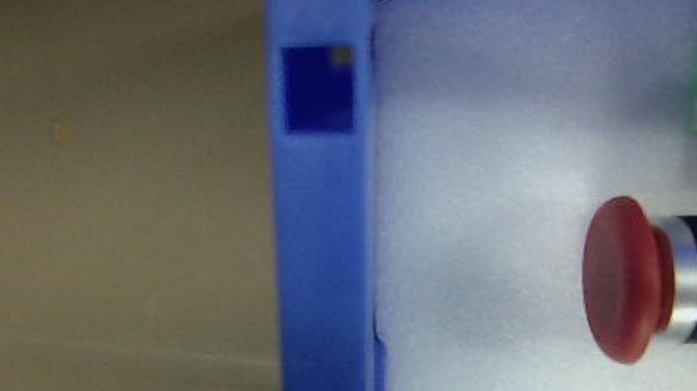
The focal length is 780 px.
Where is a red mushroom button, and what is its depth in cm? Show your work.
Pixel: (623, 282)
Edges: (617, 198), (627, 363)
Apparent size = sqrt((627 - 617)**2 + (363 - 198)**2) = 165 px
True size ~ 3.7 cm
Distance = focal length * true size / apparent size = 780 * 3.7 / 165 = 17.5 cm
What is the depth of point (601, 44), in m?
0.190
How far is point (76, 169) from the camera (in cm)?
23.7
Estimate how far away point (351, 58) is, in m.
0.088
